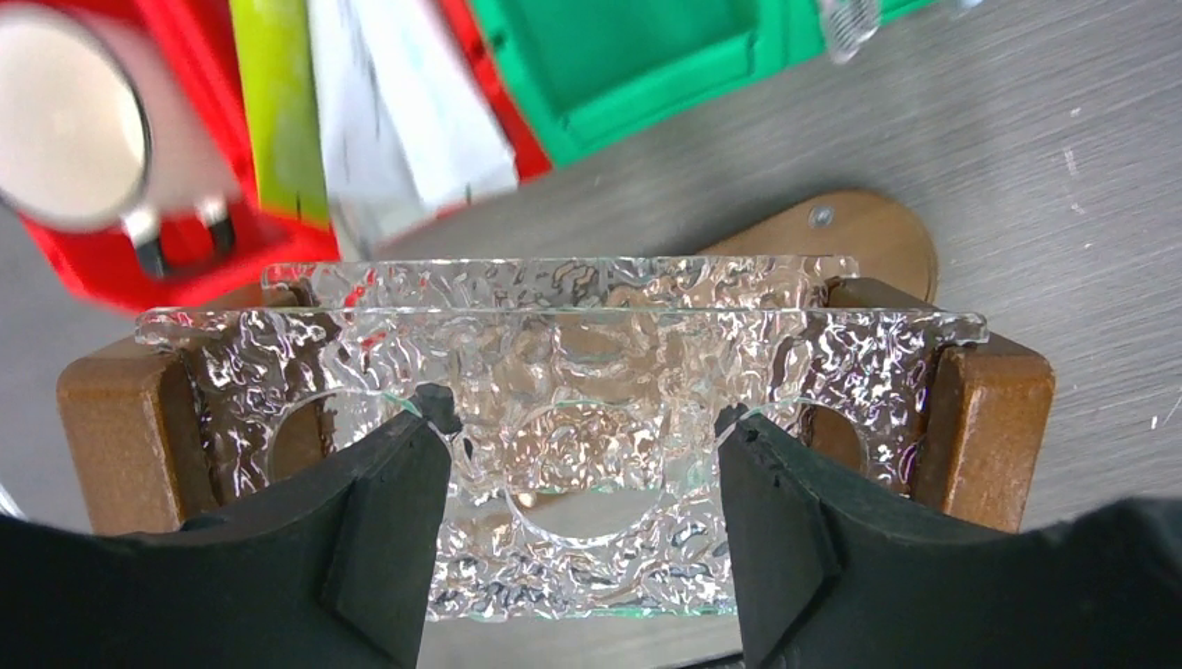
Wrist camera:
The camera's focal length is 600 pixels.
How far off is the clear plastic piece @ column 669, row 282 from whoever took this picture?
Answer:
around 180 mm
